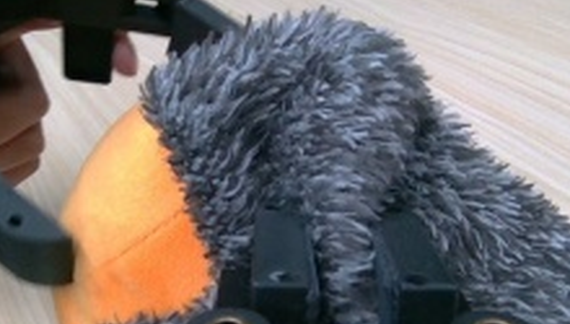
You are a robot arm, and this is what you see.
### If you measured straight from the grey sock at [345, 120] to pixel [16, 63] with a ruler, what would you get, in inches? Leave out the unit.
6.9

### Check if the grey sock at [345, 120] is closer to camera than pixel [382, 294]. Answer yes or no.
No.

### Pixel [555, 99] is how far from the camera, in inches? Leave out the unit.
13.0

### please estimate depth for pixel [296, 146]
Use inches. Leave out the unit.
4.0

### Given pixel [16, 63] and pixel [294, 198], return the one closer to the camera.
pixel [294, 198]

